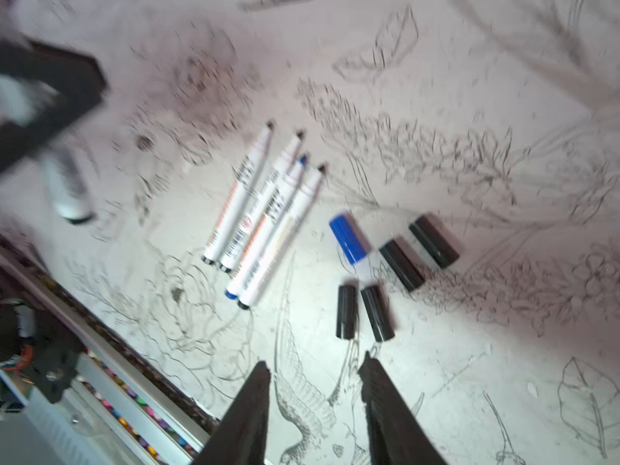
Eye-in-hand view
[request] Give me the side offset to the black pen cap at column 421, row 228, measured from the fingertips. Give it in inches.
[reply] 2.8 right
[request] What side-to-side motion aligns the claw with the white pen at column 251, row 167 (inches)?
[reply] 2.0 left
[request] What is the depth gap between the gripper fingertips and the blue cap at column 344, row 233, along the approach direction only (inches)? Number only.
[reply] 4.1
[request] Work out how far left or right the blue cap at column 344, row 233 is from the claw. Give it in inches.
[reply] 0.9 right
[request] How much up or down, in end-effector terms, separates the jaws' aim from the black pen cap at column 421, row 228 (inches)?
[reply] 0.3 up
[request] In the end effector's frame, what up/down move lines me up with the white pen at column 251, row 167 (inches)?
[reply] 1.2 up
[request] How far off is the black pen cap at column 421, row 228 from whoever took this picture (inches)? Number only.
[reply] 6.8
